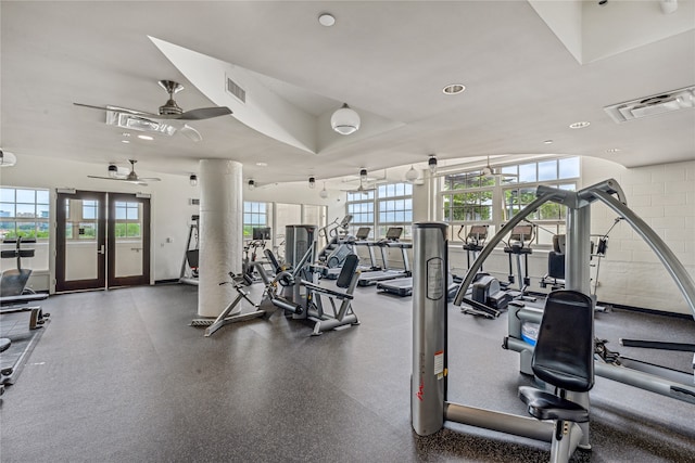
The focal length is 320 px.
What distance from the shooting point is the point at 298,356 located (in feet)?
11.8

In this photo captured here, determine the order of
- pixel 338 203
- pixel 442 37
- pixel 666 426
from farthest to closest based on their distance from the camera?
pixel 338 203 → pixel 666 426 → pixel 442 37

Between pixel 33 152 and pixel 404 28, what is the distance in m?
5.73

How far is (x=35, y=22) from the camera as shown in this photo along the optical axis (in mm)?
1764

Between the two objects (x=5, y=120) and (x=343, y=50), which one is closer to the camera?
(x=343, y=50)

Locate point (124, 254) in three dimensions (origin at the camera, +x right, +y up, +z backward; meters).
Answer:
(-5.37, -0.55, -7.59)

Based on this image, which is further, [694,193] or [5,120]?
[694,193]

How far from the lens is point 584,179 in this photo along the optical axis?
6.34 metres

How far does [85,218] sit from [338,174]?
228 inches

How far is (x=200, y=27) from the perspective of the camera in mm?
1803

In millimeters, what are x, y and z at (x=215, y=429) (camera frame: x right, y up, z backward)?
(-954, -1437, -2281)

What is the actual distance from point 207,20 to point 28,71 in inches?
64.5

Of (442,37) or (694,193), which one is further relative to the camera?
(694,193)

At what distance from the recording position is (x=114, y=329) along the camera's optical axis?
454 centimetres

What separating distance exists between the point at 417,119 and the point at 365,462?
3098mm

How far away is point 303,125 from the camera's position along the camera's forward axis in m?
4.84

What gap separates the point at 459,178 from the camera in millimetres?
8812

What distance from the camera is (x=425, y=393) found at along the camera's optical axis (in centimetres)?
221

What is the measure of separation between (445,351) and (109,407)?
273 cm

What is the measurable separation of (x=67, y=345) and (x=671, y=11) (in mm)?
6339

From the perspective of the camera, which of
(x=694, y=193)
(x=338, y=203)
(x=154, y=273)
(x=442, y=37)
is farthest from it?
(x=338, y=203)

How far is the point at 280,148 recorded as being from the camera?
4617mm

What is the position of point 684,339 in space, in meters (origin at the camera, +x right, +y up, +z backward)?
(4.43, -1.43, -4.15)
